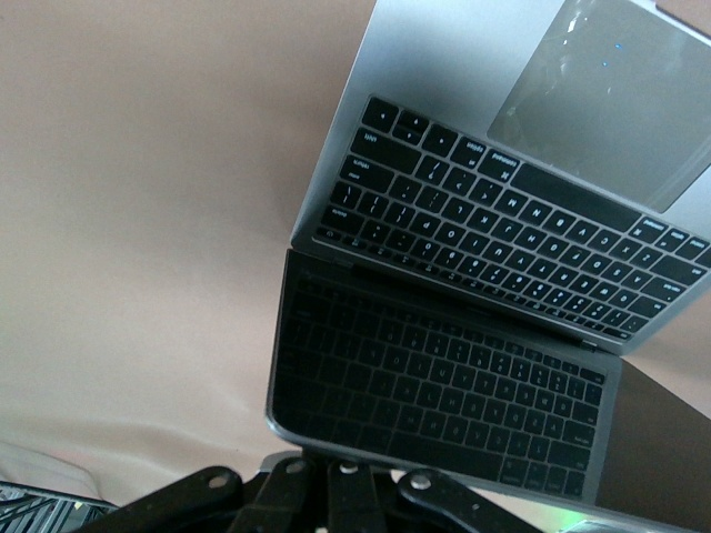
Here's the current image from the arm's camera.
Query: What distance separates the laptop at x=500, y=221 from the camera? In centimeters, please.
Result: 28.3 cm
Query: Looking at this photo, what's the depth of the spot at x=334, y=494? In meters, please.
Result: 0.103 m
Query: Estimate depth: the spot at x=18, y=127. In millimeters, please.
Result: 256 mm
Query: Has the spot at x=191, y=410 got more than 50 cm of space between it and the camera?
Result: nope
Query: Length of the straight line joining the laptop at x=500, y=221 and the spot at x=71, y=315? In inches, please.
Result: 13.6 in
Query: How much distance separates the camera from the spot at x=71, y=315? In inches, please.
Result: 13.9 in
